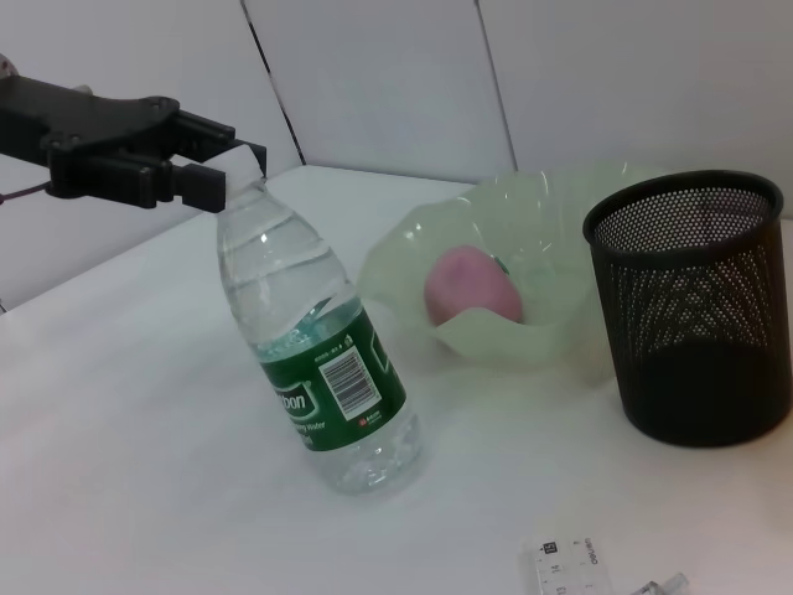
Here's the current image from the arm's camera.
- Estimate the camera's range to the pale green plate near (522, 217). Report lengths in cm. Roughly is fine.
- The camera is 56 cm from the pale green plate near (522, 217).
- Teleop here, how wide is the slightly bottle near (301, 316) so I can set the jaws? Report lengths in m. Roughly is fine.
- Around 0.06 m, I'd say.
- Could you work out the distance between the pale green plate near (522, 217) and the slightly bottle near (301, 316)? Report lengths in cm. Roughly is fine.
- Best guess: 25 cm.
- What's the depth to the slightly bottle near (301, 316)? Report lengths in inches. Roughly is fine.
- About 14 in from the camera.
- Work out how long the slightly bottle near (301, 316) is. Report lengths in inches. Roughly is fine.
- Approximately 7 in.
